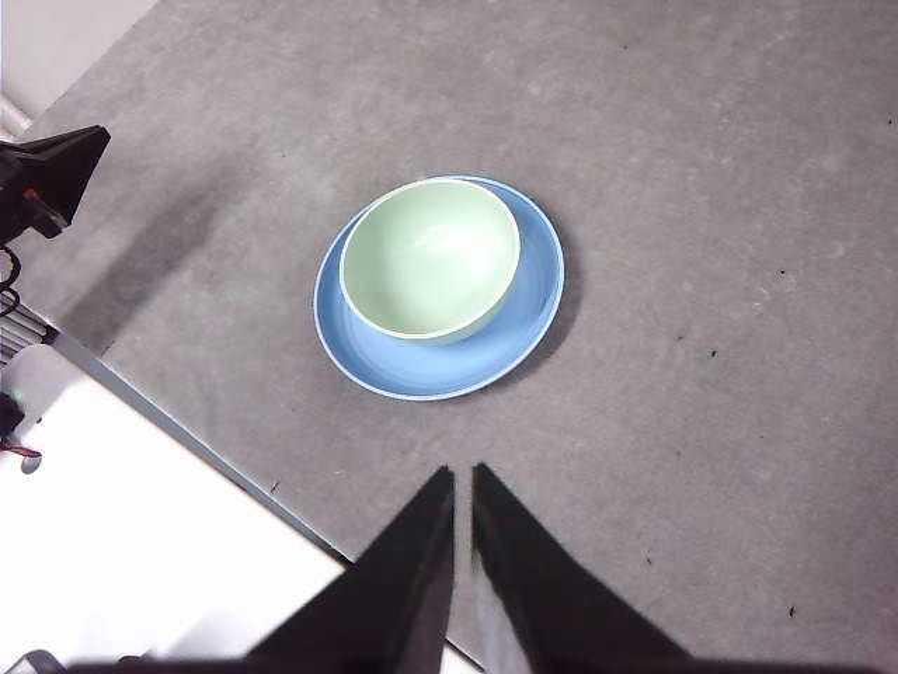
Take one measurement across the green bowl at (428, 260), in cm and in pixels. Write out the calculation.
Actual size ≈ 12.8 cm
Opposite edges: (393, 334), (468, 183)
Size in pixels = √((468 - 393)² + (334 - 183)²) = 169 px
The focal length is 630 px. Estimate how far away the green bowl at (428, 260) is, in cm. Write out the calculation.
Distance = focal length · actual size / size in pixels = 630 · 12.8 / 169 = 47.7 cm
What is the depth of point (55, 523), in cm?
49.9
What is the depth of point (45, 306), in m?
0.597
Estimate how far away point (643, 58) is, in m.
0.570
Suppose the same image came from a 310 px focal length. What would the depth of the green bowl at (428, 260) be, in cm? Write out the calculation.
Distance = focal length · actual size / size in pixels = 310 · 12.8 / 169 = 23.5 cm
